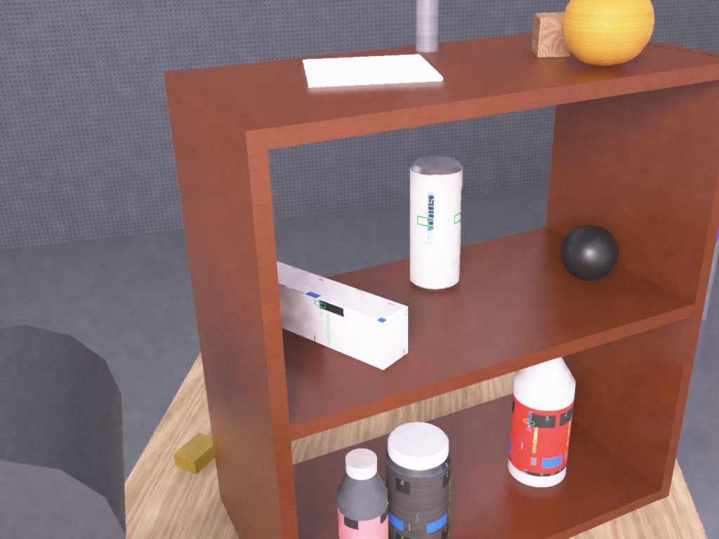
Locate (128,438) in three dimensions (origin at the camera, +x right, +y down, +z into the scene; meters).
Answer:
(-0.668, 0.488, 2.220)

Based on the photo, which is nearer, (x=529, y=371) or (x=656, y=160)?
(x=656, y=160)

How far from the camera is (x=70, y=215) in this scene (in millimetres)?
3519

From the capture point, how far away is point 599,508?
851mm

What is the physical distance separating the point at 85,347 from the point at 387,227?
3225mm

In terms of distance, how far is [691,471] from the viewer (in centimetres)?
202.6

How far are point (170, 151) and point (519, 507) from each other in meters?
2.962

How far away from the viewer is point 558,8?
367.9 centimetres

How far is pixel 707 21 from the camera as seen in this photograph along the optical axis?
3897 millimetres

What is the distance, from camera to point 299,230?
11.878 ft

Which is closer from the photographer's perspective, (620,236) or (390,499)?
(390,499)

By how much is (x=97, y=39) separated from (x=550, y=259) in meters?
2.876

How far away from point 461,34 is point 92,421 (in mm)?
3510

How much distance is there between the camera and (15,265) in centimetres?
334.2

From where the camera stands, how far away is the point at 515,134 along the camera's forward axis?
3895 millimetres

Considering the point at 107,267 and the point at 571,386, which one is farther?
the point at 107,267

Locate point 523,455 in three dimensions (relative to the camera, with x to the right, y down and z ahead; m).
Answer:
(0.187, 0.212, 0.876)
